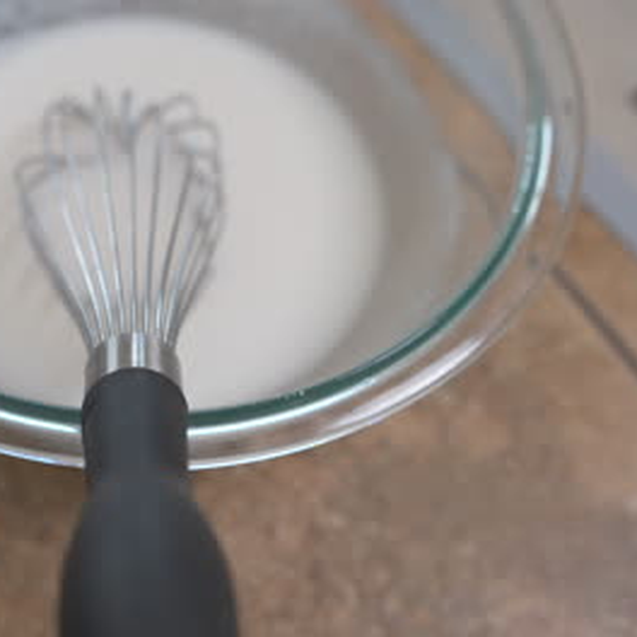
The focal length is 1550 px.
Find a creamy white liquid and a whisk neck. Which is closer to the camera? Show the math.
Creamy white liquid: pixel (259, 254), depth ~ 53.4 cm
Whisk neck: pixel (133, 358), depth ~ 43.0 cm
Depths: 43.0 < 53.4
Closer to the camera: whisk neck
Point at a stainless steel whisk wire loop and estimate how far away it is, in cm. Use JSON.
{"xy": [126, 211], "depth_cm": 53.7}
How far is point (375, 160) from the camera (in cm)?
55.1
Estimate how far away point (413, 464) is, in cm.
52.1
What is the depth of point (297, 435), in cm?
44.7
